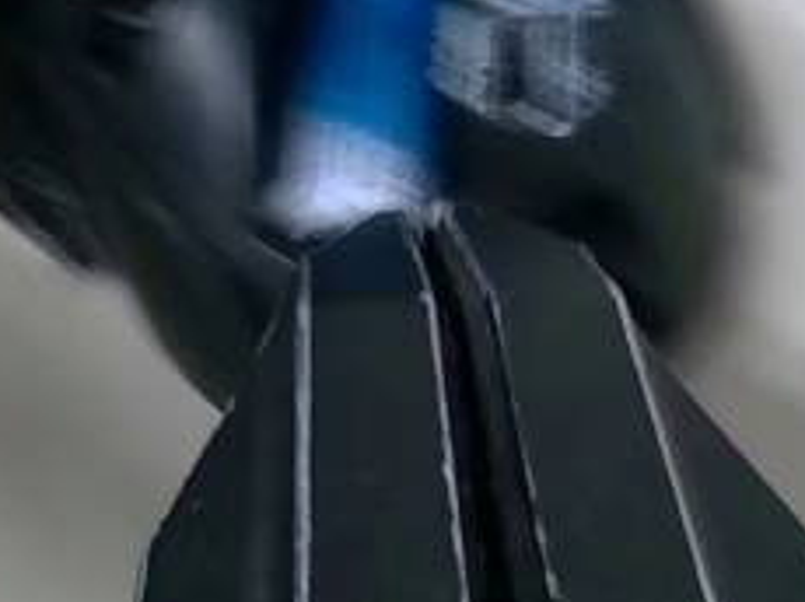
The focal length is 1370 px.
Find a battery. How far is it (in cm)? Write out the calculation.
Pixel: (355, 162)
Endpoints: (298, 60), (431, 87)
Apparent span = √((431 - 298)² + (87 - 60)²) = 136 px
Real span ≈ 1.2 cm
Depth = focal length · real span / apparent span = 1370 · 1.2 / 136 = 12.1 cm
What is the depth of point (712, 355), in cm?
11.9
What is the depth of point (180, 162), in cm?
11.5
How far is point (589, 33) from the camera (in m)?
0.118
